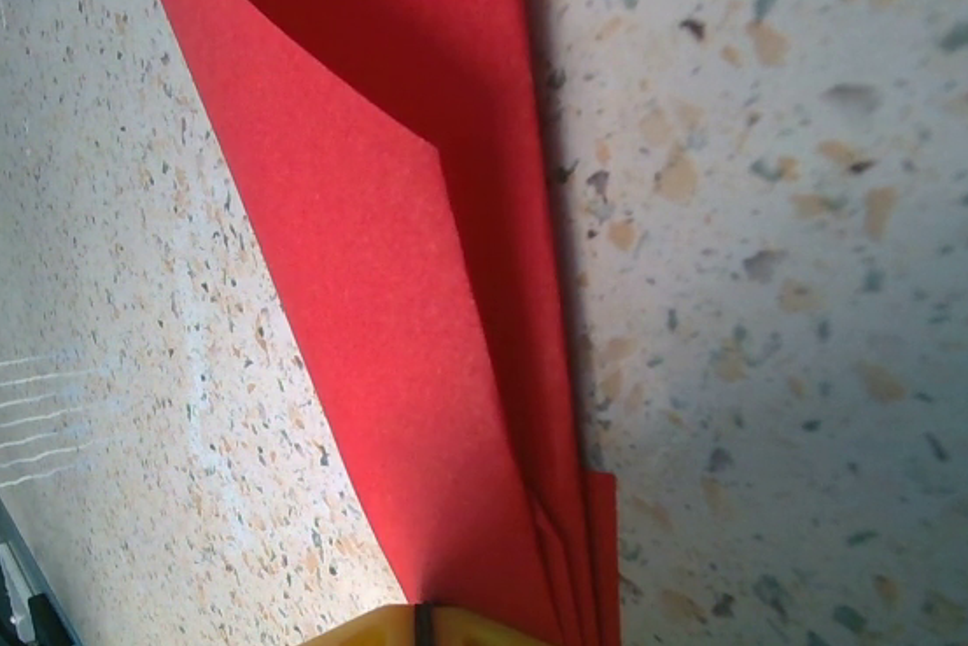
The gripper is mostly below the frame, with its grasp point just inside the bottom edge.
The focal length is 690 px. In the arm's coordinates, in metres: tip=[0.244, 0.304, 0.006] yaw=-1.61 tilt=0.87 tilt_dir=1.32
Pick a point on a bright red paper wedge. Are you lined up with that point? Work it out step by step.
Bright red paper wedge: at (417, 314)
Spot straight below the gripper: (452, 632)
Error right in the image ≈ -0.001 m
Error up in the image ≈ 0.046 m
Image right, in the arm's axes = (cos(yaw), sin(yaw)) = (cos(-1.61), sin(-1.61)) = (-0.039, -0.999)
Image up, in the arm's axes = (-sin(yaw), cos(yaw)) = (0.999, -0.039)
Move = error right × image right + error up × image up = -0.001 × (-0.039, -0.999) + 0.046 × (0.999, -0.039) = (0.046, -0.001) m
Target = tip + move = (0.244, 0.304) + (0.046, -0.001) = (0.290, 0.303) m
Length of the move = √(0.046² + (-0.001)²) = 0.046 m
Lined up (within 0.02 m)? 0.046 ≥ 0.02, so no
